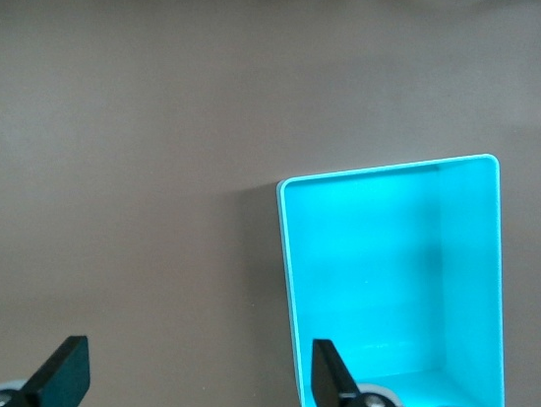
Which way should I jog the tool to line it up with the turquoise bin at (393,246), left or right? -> right
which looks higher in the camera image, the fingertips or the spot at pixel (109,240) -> the spot at pixel (109,240)
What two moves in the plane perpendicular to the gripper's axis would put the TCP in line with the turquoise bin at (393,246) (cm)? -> right 24.3, down 3.5
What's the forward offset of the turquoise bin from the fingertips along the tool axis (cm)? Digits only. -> 35.7
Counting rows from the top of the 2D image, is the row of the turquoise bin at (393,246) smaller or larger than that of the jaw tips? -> smaller
